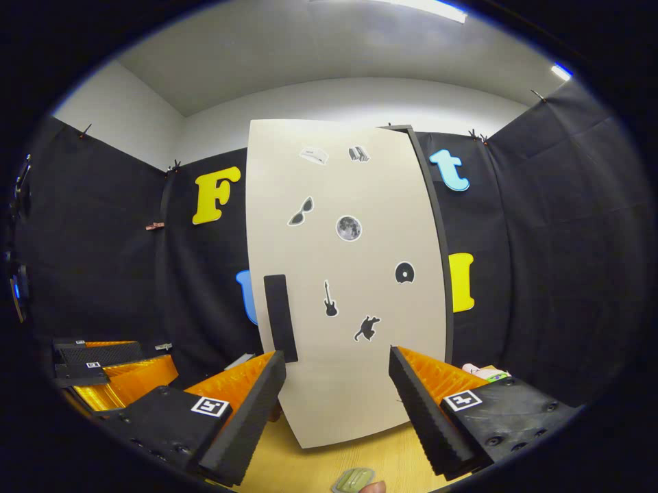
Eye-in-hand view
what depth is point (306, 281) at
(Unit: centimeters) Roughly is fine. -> 36 centimeters
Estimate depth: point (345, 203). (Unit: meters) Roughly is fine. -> 0.39 meters
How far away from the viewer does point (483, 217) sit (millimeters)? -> 954 millimeters
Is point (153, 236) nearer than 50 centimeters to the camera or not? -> no
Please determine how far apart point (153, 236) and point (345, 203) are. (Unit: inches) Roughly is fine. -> 34 inches
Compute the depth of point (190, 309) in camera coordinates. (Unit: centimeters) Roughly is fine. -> 76 centimeters
